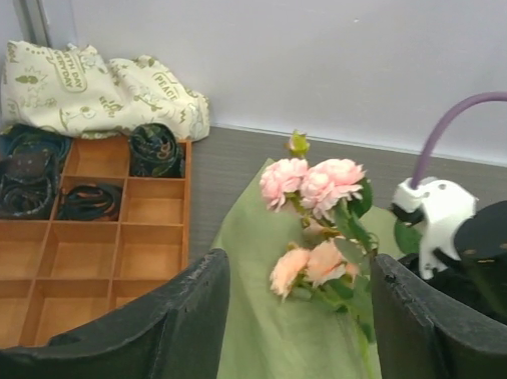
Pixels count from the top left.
Operator: In this view, are the fingertips located to the left of the peach bloom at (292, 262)?
[1] No
[2] Yes
Robot: 1
Operator: Based on this photo, does the end effector appear left of the flower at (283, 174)?
[1] No
[2] Yes
Robot: 1
Operator: Relative to the photo, should the flower be pushed down or up so it arrives at the peach bloom?
[1] down
[2] up
Robot: 1
Operator: Assess: does a 40 cm forward motion of the gripper take the fingertips past the flower?
[1] Yes
[2] No
Robot: 1
